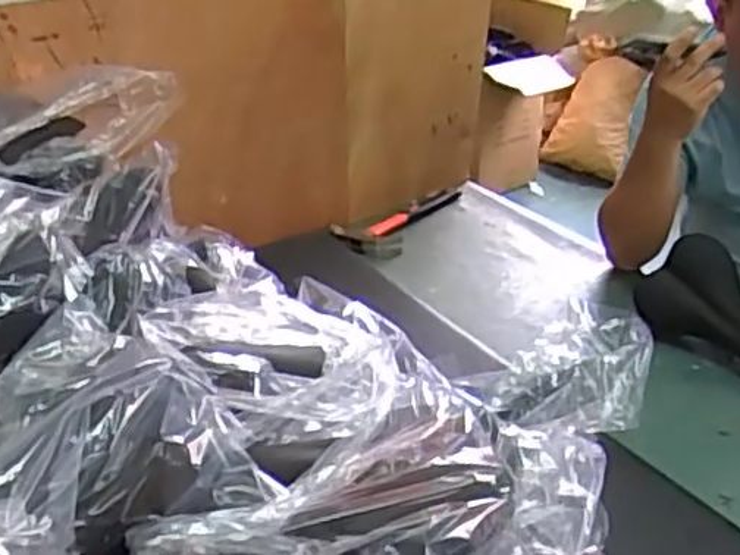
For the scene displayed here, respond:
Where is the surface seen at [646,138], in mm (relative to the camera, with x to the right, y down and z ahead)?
(449, -225, 1464)

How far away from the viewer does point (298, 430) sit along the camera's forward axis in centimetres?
80.0

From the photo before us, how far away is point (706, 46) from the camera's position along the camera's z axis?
1376mm

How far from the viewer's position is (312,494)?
67.2 centimetres

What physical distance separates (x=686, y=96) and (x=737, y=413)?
0.482m

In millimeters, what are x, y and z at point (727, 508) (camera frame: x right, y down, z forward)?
(445, 288, 1126)

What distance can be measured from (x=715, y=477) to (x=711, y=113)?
0.667 m

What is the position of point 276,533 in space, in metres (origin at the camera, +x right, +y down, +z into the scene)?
(-0.068, 0.188, 0.653)

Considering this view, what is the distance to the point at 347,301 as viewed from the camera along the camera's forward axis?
112.6 cm

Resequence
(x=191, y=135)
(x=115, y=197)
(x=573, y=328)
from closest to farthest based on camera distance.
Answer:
(x=115, y=197), (x=573, y=328), (x=191, y=135)

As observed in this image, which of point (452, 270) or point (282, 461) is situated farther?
point (452, 270)

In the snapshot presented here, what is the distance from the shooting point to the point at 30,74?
4.059 ft

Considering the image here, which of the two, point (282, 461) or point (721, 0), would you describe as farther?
point (721, 0)

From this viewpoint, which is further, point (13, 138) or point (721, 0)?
point (721, 0)

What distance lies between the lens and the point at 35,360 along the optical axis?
72.4 cm

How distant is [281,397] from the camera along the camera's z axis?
29.56 inches

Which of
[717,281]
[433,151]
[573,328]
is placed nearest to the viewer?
[573,328]

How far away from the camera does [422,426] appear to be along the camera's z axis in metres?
0.753

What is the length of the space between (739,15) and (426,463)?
3.326ft

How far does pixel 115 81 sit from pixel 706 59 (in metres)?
0.873

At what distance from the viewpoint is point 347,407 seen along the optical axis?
80.2 centimetres

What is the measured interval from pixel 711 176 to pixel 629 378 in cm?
67.7

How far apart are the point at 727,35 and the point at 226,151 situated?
855 millimetres
